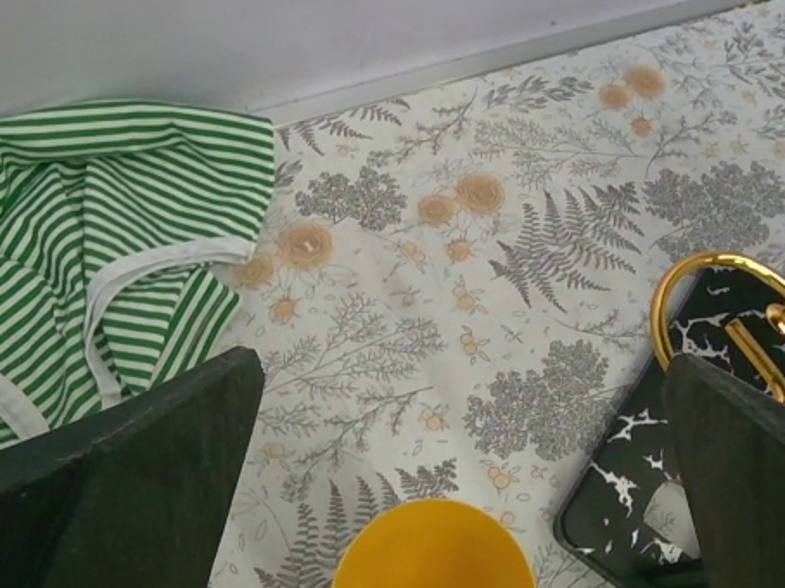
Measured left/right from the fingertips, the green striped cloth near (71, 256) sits 10in left.
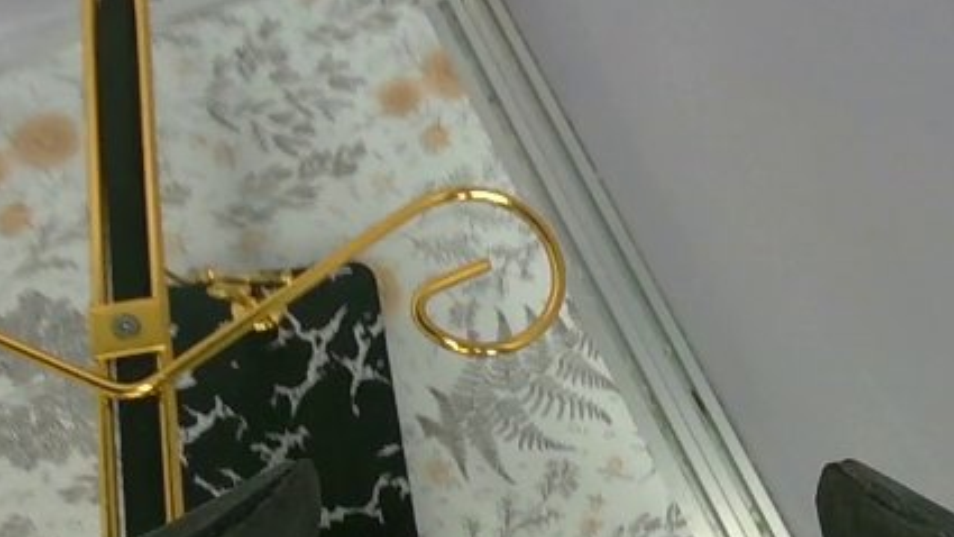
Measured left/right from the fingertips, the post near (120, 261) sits 5in left.
